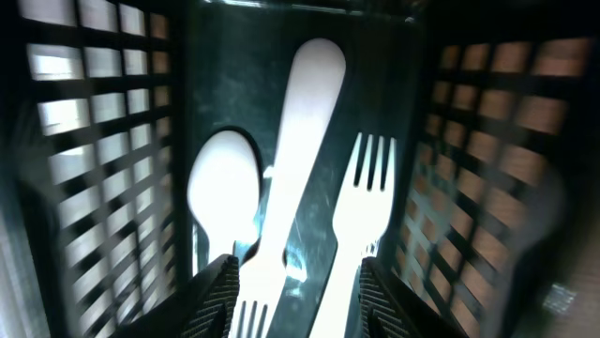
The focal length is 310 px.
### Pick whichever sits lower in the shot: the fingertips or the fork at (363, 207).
The fingertips.

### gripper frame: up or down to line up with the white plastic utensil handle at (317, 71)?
Up.

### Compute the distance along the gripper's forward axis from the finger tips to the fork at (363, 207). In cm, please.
5.4 cm.

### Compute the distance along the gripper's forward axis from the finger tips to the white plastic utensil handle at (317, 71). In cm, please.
5.8 cm.

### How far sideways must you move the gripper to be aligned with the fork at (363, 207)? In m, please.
Right by 0.032 m.

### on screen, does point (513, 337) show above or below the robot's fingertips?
Below.

